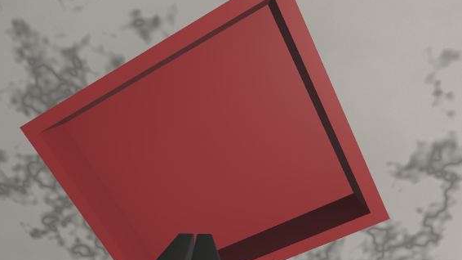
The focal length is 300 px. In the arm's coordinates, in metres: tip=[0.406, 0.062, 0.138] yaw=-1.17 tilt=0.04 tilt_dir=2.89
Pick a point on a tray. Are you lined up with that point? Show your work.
Tray: at (215, 143)
Spot straight below the gripper: (214, 160)
Error right in the picture: about 0.000 m
Error up in the picture: about 0.011 m
Picture right, in the arm's axes = (cos(yaw), sin(yaw)) = (cos(-1.17), sin(-1.17)) = (0.390, -0.921)
Picture up, in the arm's axes = (-sin(yaw), cos(yaw)) = (0.921, 0.390)
Move = error right * picture right + error up * picture up = 0.000 * (0.390, -0.921) + 0.011 * (0.921, 0.390) = (0.010, 0.004) m
Target = tip + move = (0.406, 0.062) + (0.010, 0.004) = (0.416, 0.066) m
Length of the move = sqrt(0.010^2 + 0.004^2) = 0.011 m
Lined up (within 0.02 m)? 0.011 < 0.02, so yes
